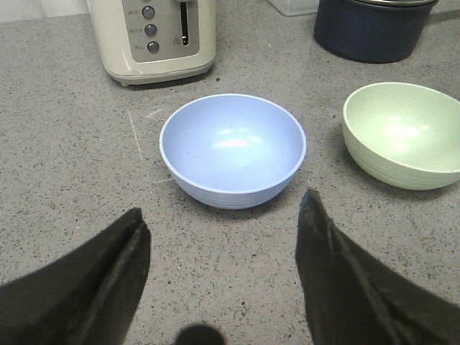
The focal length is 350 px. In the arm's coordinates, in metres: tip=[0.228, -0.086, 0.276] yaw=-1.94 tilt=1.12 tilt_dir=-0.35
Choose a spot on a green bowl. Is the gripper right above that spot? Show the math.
Green bowl: pixel (401, 126)
Spot straight below the gripper: below the image
Offset right in the image ≈ 0.184 m
Offset up in the image ≈ 0.235 m
Image right, in the arm's axes = (cos(yaw), sin(yaw)) = (cos(-1.94), sin(-1.94)) = (-0.361, -0.933)
Image up, in the arm's axes = (-sin(yaw), cos(yaw)) = (0.933, -0.361)
Move = offset right × image right + offset up × image up = 0.184 × (-0.361, -0.933) + 0.235 × (0.933, -0.361) = (0.153, -0.257) m
New position = tip + move = (0.228, -0.086) + (0.153, -0.257) = (0.381, -0.343) m
Distance to move = √(0.153² + (-0.257)²) = 0.299 m
Lined up (within 0.02 m)? 0.299 ≥ 0.02, so no
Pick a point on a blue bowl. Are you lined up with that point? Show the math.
Blue bowl: pixel (232, 147)
Spot straight below the gripper: below the image
Offset right in the image ≈ 0.001 m
Offset up in the image ≈ 0.212 m
Image right, in the arm's axes = (cos(yaw), sin(yaw)) = (cos(-1.94), sin(-1.94)) = (-0.361, -0.933)
Image up, in the arm's axes = (-sin(yaw), cos(yaw)) = (0.933, -0.361)
Move = offset right × image right + offset up × image up = 0.001 × (-0.361, -0.933) + 0.212 × (0.933, -0.361) = (0.197, -0.077) m
New position = tip + move = (0.228, -0.086) + (0.197, -0.077) = (0.425, -0.163) m
Distance to move = √(0.197² + (-0.077)²) = 0.212 m
Lined up (within 0.02 m)? 0.212 ≥ 0.02, so no
